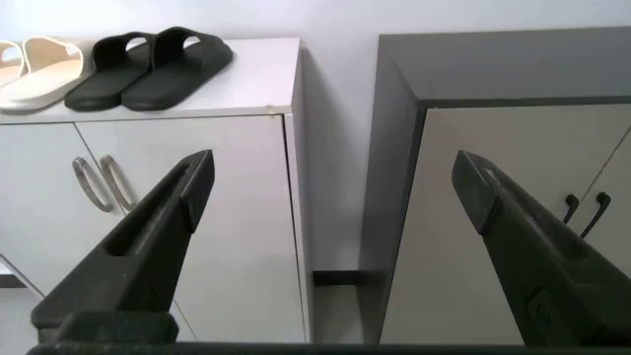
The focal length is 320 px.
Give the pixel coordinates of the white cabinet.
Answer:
[197, 227]

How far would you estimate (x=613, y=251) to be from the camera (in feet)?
2.27

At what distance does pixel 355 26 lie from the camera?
0.69m

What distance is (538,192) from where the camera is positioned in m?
0.57
